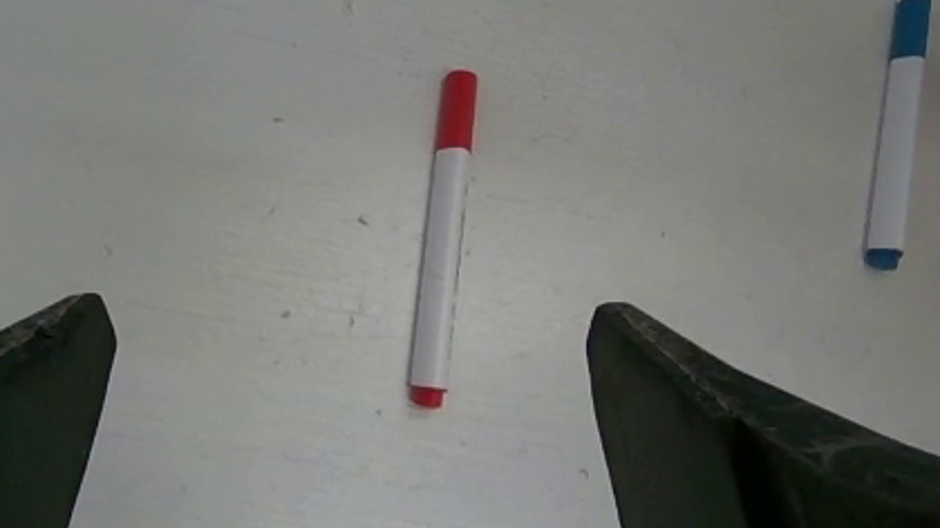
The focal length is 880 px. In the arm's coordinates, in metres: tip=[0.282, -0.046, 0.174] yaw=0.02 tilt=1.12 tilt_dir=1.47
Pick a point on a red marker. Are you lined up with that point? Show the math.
Red marker: pixel (462, 83)
Going straight down, the gripper lands at: (249, 366)
Gap right in the picture ≈ 0.074 m
Gap up in the picture ≈ 0.105 m
Picture right, in the arm's axes = (cos(yaw), sin(yaw)) = (cos(0.02), sin(0.02)) = (1.000, 0.020)
Picture up, in the arm's axes = (-sin(yaw), cos(yaw)) = (-0.020, 1.000)
Move = gap right * picture right + gap up * picture up = 0.074 * (1.000, 0.020) + 0.105 * (-0.020, 1.000) = (0.072, 0.106) m
Target = tip + move = (0.282, -0.046) + (0.072, 0.106) = (0.354, 0.060) m
Distance to move = sqrt(0.072^2 + 0.106^2) = 0.128 m
Lined up (within 0.02 m)? 0.128 >= 0.02, so no
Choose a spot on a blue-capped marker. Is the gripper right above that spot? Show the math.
Blue-capped marker: pixel (914, 12)
Going straight down, the gripper lands at: (249, 366)
Gap right in the picture ≈ 0.279 m
Gap up in the picture ≈ 0.155 m
Picture right, in the arm's axes = (cos(yaw), sin(yaw)) = (cos(0.02), sin(0.02)) = (1.000, 0.020)
Picture up, in the arm's axes = (-sin(yaw), cos(yaw)) = (-0.020, 1.000)
Move = gap right * picture right + gap up * picture up = 0.279 * (1.000, 0.020) + 0.155 * (-0.020, 1.000) = (0.276, 0.161) m
Target = tip + move = (0.282, -0.046) + (0.276, 0.161) = (0.558, 0.115) m
Distance to move = sqrt(0.276^2 + 0.161^2) = 0.320 m
Lined up (within 0.02 m)? 0.320 >= 0.02, so no
